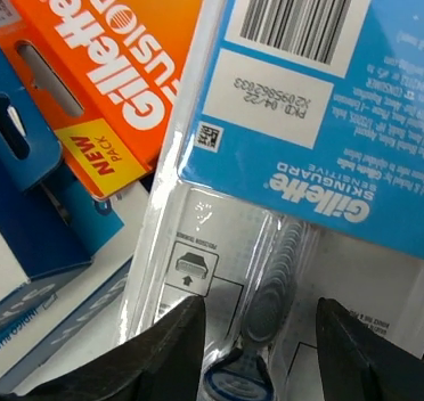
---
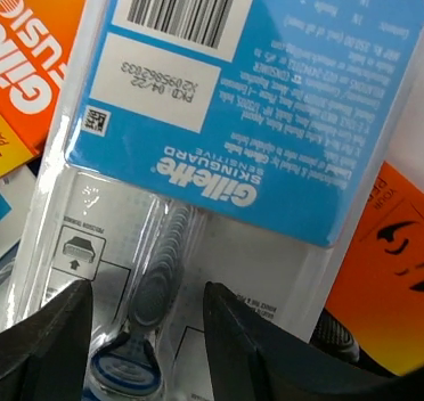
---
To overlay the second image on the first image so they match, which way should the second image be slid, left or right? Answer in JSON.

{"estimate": "right"}

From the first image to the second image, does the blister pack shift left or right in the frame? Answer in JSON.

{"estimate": "left"}

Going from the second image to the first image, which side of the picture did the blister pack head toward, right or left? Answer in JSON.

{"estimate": "right"}

